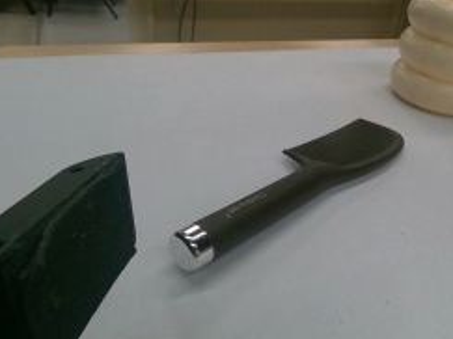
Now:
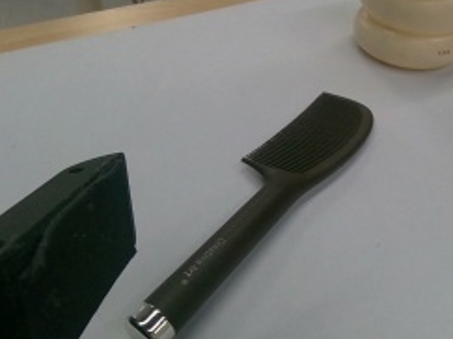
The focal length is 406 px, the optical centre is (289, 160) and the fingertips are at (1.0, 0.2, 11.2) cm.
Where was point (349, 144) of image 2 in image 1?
[381, 154]
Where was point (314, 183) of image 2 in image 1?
[346, 178]
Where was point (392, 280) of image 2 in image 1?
[413, 261]
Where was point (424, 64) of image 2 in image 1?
out of view
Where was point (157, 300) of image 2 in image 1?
[204, 225]
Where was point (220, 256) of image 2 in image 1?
[260, 207]
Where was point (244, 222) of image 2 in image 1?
[284, 187]
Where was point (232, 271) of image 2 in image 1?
[269, 223]
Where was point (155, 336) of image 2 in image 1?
[198, 251]
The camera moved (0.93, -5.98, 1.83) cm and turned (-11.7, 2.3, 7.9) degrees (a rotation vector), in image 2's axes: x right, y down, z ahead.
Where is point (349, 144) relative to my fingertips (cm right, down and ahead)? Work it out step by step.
Match in image 1: (381, 154)
Lens distortion: small
Corrected for the turn = (381, 154) rotated by (11.7, -2.3, -7.9) degrees = (359, 58)
Parallax in y = 58 - 144 = -86 px
Pixels from centre = 58 - 160 = -102 px
Depth = (focal length * move down - pixels from centre * move ahead) / parallax = (406 * (-5.98) - (-102) * 1.83) / (-86) = (-2427.88 - (-186.66)) / (-86) = -2241.22 / (-86) = 26.1 cm
Right of the camera = (x - centre x) * depth / focal length = (349 - 289) * 26.1 / 406 = 3.9 cm
Down from the camera = (y - centre y) * depth / focal length = (144 - 160) * 26.1 / 406 = -1.0 cm
From the fingertips = (right, down, depth) - fingertips = (3.9, -1.0, 26.1) - (1.0, 0.2, 11.2) = (2.9, -1.2, 14.9) cm
Is that point where the fingertips would close? no
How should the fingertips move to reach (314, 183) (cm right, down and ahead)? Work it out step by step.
Match in image 1: (346, 178)
Lens distortion: small
Corrected for the turn = (346, 178) rotated by (11.7, -2.3, -7.9) degrees = (326, 88)
Parallax in y = 88 - 183 = -95 px
Pixels from centre = 88 - 160 = -72 px
Depth = (focal length * move down - pixels from centre * move ahead) / parallax = (406 * (-5.98) - (-72) * 1.83) / (-95) = (-2427.88 - (-131.76)) / (-95) = -2296.12 / (-95) = 24.2 cm
Right of the camera = (x - centre x) * depth / focal length = (314 - 289) * 24.2 / 406 = 1.5 cm
Down from the camera = (y - centre y) * depth / focal length = (183 - 160) * 24.2 / 406 = 1.4 cm
From the fingertips = (right, down, depth) - fingertips = (1.5, 1.4, 24.2) - (1.0, 0.2, 11.2) = (0.5, 1.2, 13.0) cm
Is that point where the fingertips would close? no
